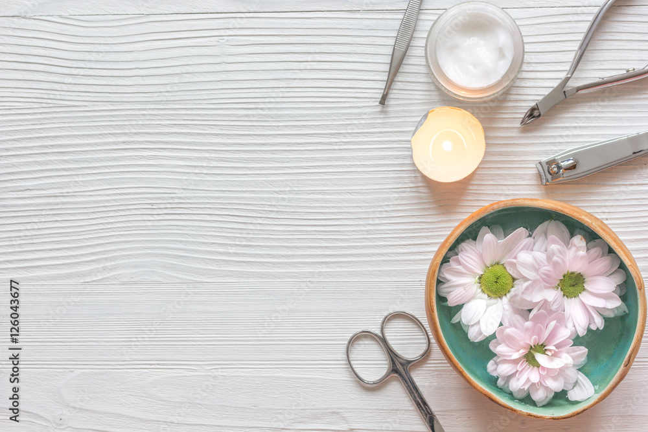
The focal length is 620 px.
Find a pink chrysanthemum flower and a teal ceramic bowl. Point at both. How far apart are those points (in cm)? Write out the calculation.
Pink chrysanthemum flower: at (571, 281), depth ≈ 29.2 cm
Teal ceramic bowl: at (598, 342), depth ≈ 30.0 cm
Offset across the image ≈ 3.5 cm
Depth offset = 30.0 - 29.2 = 0.8 cm
Straight-line distance = sqrt(offset across the image^2 + depth offset^2) = sqrt(3.5^2 + 0.8^2) = 3.6 cm
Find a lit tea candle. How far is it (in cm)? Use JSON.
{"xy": [448, 144], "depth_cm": 32.1}
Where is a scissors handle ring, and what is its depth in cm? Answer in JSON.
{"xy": [386, 353], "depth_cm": 32.4}
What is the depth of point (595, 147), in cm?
31.6
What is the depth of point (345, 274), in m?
0.331
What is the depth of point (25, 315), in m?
0.340
